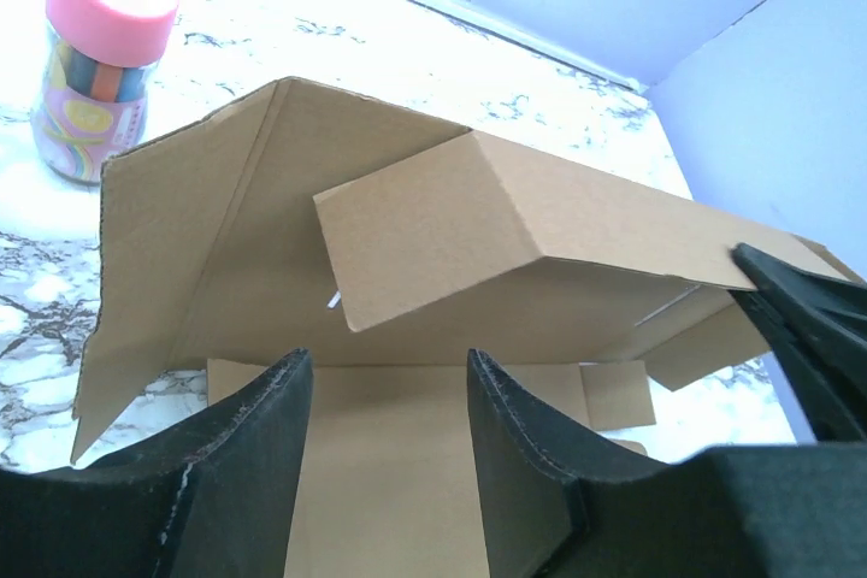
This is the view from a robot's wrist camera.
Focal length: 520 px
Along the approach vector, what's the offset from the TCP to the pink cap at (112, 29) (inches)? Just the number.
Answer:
4.5
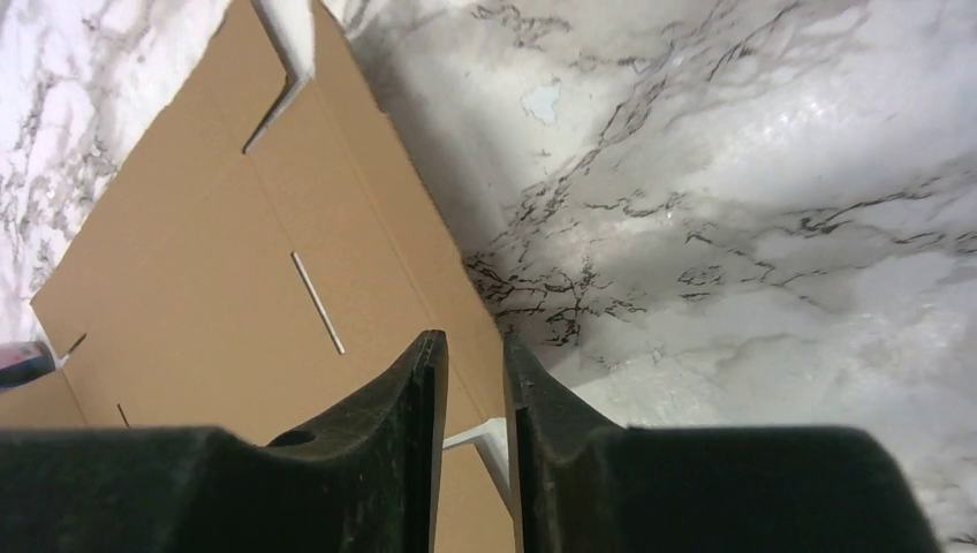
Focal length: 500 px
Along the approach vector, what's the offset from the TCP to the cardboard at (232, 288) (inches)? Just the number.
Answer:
4.1
